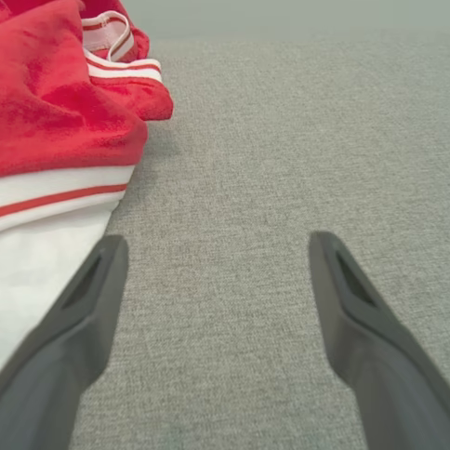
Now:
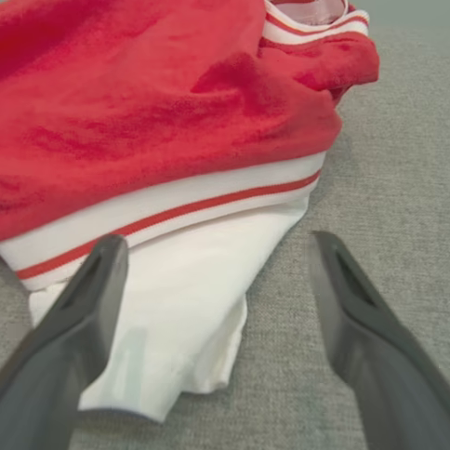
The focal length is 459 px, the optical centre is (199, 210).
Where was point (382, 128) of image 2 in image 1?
[160, 129]
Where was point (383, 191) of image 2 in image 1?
[151, 181]
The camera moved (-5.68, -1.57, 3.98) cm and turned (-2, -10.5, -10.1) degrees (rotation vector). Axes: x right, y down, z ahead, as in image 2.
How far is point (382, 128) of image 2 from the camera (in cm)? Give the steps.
In image 1: (160, 129)
Lens distortion: small
Corrected for the turn = (160, 129) rotated by (2, 10.5, 10.1) degrees = (260, 114)
Disparity in x = 260 − 382 = -122 px
Pixels from centre = 260 − 199 = 61 px
Depth = (focal length × move right − pixels from centre × move ahead) ÷ disparity = (459 × (-5.68) − 61 × 3.98) ÷ (-122) = (-2607.12 − 242.78) ÷ (-122) = -2849.9 ÷ (-122) = 23.4 cm
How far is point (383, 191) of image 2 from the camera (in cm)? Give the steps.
In image 1: (151, 181)
Lens distortion: small
Corrected for the turn = (151, 181) rotated by (2, 10.5, 10.1) degrees = (242, 164)
Disparity in x = 242 − 383 = -141 px
Pixels from centre = 242 − 199 = 43 px
Depth = (focal length × move right − pixels from centre × move ahead) ÷ disparity = (459 × (-5.68) − 43 × 3.98) ÷ (-141) = (-2607.12 − 171.14) ÷ (-141) = -2778.26 ÷ (-141) = 19.7 cm
